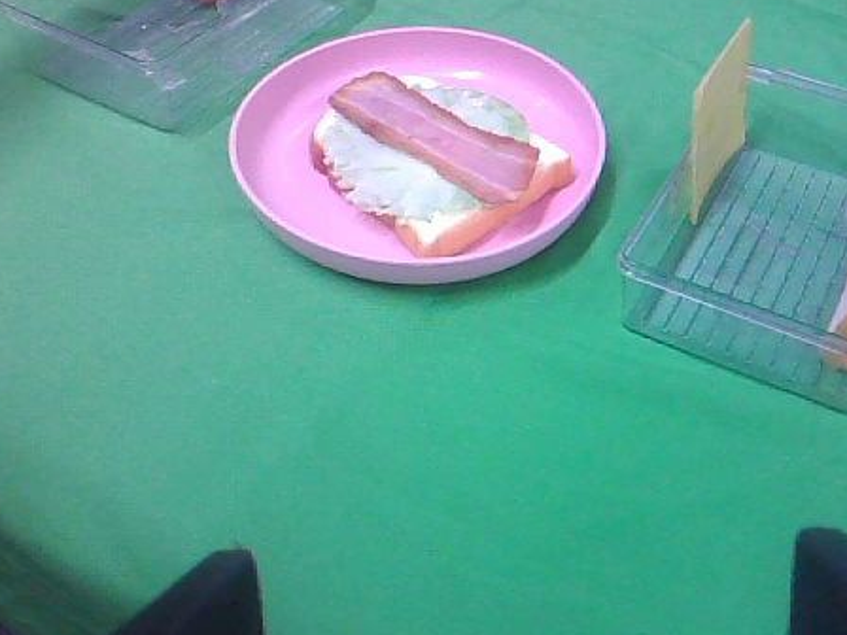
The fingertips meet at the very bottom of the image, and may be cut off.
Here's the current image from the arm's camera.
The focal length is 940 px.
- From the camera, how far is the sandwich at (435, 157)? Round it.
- about 50 cm
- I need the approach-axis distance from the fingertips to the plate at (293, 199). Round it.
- about 41 cm
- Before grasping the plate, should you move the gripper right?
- nope
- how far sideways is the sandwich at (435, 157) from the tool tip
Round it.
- left: 3 cm
